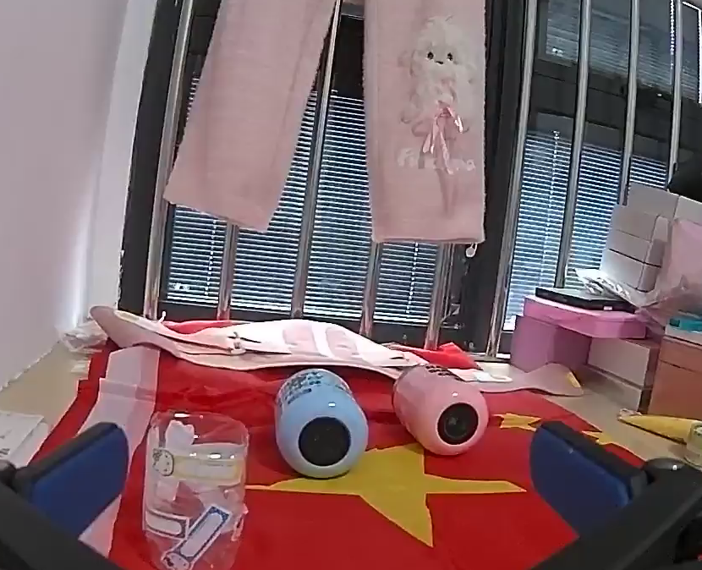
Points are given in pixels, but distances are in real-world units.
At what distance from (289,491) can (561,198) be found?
3.320ft

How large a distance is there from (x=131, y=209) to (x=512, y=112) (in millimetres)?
770

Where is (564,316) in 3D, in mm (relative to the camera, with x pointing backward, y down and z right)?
(-1073, 57, 377)

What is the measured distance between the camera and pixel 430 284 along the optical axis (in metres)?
1.294

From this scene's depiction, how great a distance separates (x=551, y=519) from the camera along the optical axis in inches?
19.63

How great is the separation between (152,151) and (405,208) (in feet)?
1.596

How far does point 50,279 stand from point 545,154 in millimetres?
998

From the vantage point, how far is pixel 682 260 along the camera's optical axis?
1.007 meters

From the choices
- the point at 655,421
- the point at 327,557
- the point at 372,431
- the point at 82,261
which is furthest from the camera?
the point at 82,261

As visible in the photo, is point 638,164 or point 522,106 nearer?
point 522,106

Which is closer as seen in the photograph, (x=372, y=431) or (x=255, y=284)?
(x=372, y=431)

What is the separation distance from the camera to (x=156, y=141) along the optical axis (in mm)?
1133

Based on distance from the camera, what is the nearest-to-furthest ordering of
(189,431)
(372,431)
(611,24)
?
(189,431), (372,431), (611,24)

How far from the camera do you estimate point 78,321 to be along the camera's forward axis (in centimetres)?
106.0

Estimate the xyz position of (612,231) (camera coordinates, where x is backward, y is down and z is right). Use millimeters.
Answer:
(-1211, -108, 535)

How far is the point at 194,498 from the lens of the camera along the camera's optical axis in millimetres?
347

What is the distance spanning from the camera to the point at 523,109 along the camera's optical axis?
1178 millimetres

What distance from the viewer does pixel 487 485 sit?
567 millimetres

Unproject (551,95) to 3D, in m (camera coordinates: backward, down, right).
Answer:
(-1.275, -0.406, 0.434)

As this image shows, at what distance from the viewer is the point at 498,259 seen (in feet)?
4.046

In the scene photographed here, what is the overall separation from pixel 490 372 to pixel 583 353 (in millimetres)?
183

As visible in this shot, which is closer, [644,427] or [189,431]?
[189,431]

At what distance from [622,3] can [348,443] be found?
1.254 metres
